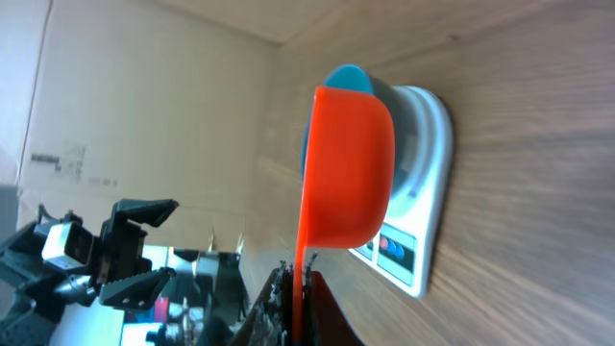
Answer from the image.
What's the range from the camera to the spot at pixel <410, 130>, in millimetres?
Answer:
~304 mm.
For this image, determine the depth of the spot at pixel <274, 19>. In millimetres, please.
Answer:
~840 mm.
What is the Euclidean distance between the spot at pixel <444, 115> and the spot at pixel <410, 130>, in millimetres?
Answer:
~41 mm.
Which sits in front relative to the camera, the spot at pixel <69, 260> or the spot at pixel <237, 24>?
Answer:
The spot at pixel <69, 260>.
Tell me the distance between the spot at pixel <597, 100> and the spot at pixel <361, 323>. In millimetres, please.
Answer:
~345 mm.
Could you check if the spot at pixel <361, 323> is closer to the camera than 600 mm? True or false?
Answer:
True.
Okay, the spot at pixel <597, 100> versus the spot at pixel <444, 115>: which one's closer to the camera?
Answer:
The spot at pixel <597, 100>.
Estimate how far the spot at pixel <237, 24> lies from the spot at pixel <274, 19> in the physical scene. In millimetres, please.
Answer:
~156 mm.
